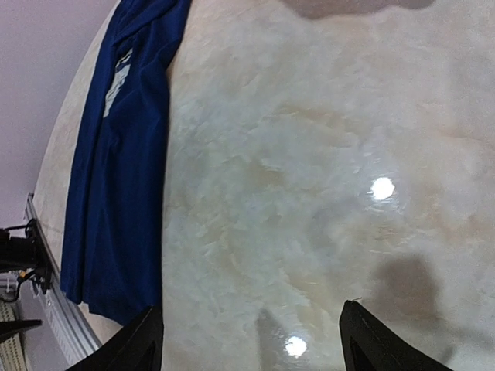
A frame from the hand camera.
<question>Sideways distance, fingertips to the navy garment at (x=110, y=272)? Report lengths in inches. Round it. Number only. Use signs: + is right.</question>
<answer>-6</answer>
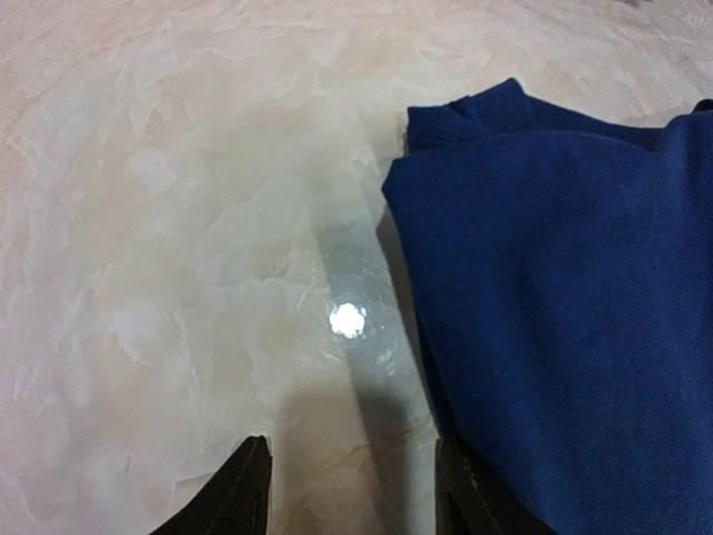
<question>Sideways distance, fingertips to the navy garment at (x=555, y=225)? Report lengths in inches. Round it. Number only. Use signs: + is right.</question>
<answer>2</answer>
